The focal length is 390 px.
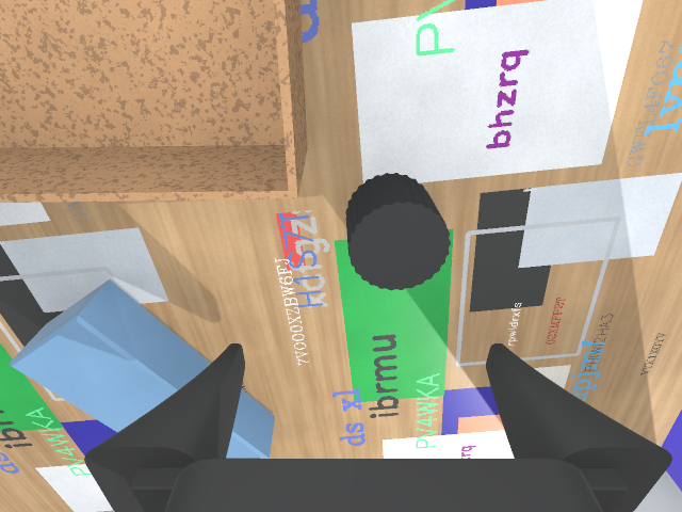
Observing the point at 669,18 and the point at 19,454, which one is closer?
the point at 669,18

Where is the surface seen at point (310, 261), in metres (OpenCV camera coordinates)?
(-0.012, 0.002, 0.151)

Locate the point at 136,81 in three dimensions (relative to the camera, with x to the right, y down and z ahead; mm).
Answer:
(-60, -51, 114)

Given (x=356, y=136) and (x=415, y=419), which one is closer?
(x=356, y=136)

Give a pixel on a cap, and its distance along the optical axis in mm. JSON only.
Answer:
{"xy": [395, 233], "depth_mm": 116}

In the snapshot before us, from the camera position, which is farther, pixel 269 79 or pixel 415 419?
pixel 415 419

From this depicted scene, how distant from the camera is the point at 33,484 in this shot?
22.5 cm

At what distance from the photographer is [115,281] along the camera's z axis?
153 mm

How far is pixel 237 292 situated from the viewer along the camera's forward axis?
0.516 ft

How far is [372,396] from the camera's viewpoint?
19.2 cm

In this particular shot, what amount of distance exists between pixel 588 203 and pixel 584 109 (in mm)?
35

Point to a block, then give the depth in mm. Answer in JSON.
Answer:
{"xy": [127, 367], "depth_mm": 144}

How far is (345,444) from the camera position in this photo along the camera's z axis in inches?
8.32

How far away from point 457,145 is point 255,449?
0.152 metres

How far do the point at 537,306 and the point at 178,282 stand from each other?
0.149 metres

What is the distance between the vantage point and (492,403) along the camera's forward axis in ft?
0.645

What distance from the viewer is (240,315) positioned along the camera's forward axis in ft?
0.536

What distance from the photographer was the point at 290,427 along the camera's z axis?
0.203m

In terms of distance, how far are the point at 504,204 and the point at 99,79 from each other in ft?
0.448
